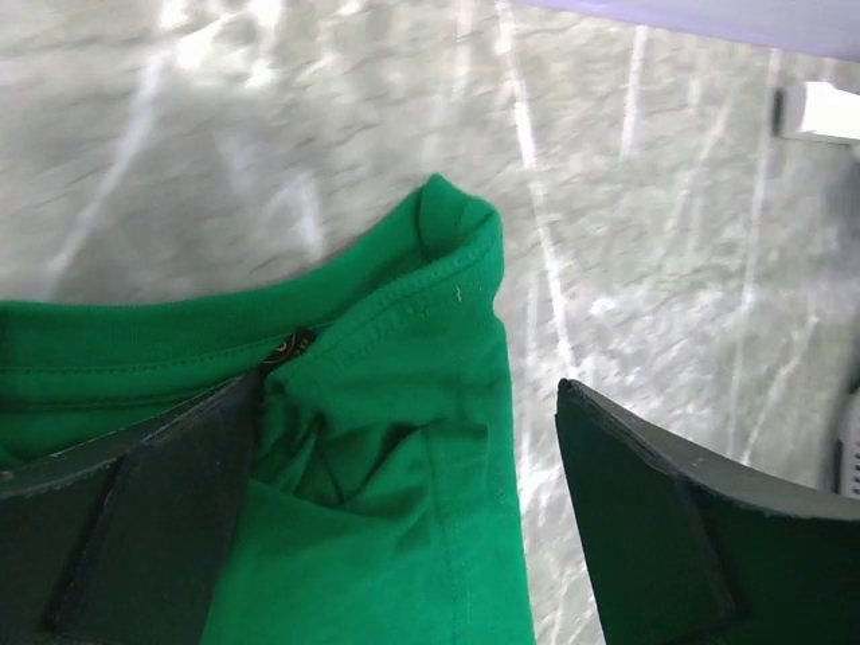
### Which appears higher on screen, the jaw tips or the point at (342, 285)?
the point at (342, 285)

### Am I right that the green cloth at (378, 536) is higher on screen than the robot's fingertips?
no

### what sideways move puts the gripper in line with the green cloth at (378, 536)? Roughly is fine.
1 cm to the left

